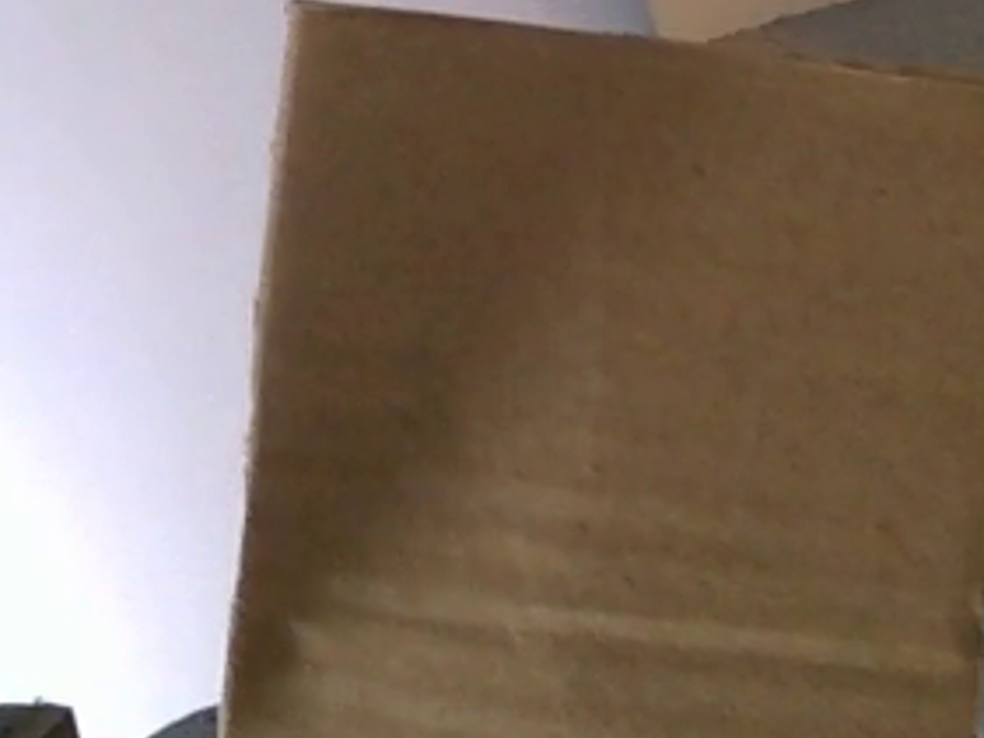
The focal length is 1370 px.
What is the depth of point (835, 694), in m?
0.091
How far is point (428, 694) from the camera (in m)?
0.092
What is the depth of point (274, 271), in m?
0.089
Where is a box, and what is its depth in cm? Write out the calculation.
Location: (649, 337)
Edges: (243, 564), (983, 633)
Size in the image = √((983 - 243)² + (633 - 564)²) = 743 px
Physical size ≈ 5.0 cm
Depth = focal length × physical size / size in the image = 1370 × 5.0 / 743 = 9.2 cm
